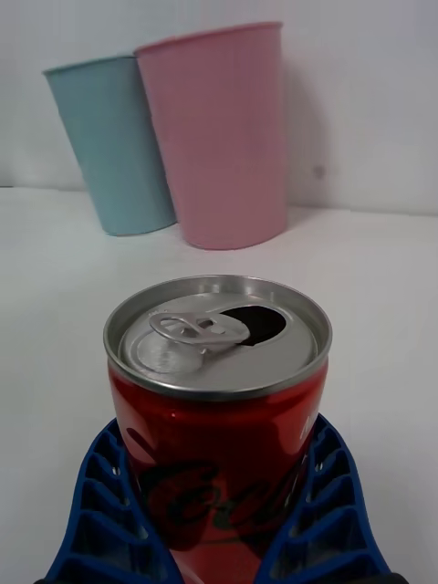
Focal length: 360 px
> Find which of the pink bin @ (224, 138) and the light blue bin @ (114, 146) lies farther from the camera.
The light blue bin.
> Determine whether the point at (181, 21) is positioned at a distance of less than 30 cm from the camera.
No.
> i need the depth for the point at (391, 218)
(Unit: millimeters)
449 mm.
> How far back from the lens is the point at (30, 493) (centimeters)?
20.8 cm.
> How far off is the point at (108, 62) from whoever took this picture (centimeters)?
41.0 cm.
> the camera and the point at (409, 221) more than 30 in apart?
No.
